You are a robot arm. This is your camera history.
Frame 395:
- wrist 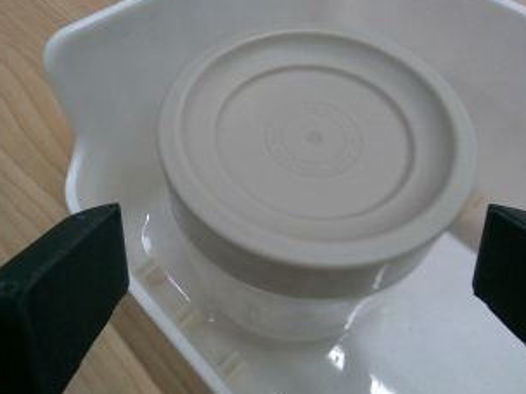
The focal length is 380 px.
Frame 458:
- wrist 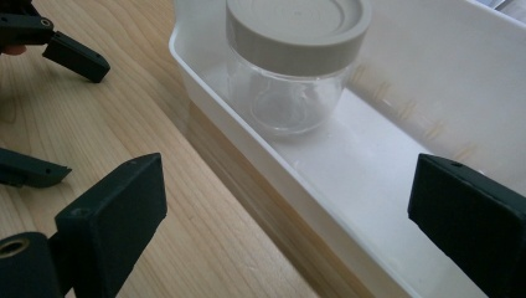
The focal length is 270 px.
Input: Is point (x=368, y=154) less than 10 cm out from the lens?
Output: no
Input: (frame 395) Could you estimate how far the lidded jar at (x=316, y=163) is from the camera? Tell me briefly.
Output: Depth: 9.4 cm.
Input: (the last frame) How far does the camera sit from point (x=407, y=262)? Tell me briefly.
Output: I'd say 16.2 cm.
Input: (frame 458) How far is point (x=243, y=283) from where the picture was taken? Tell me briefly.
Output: Point (x=243, y=283) sits about 15.1 cm away.
